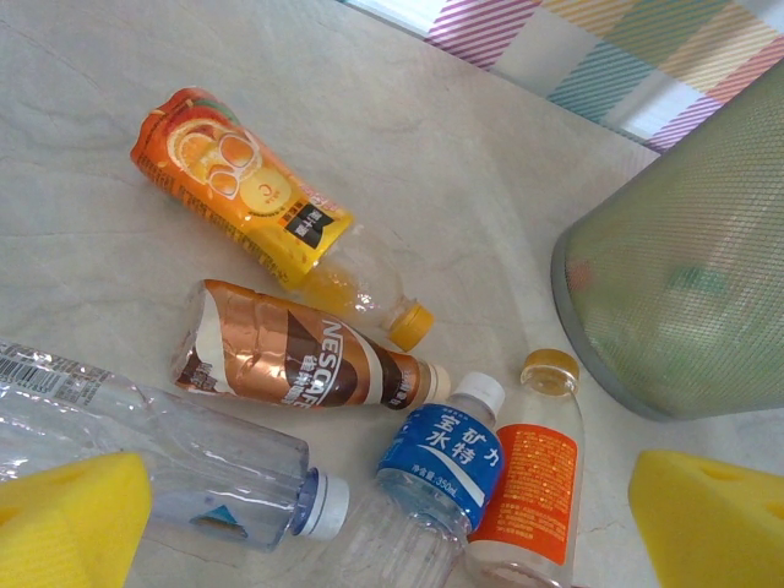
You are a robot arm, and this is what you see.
Question: If the wrist camera were rolled a half turn about its viewing axis before the shot, which side of the orange-label bottle at column 529, row 508 would the orange juice bottle at column 194, row 150 appear on, left or right?
Answer: right

Question: Which vertical line of a 3x3 composition grid lies closer to the orange juice bottle at column 194, row 150: left or right?
Answer: left

Question: To move the orange-label bottle at column 529, row 508 toward the middle of the image, do I slide it right or left?
Answer: left

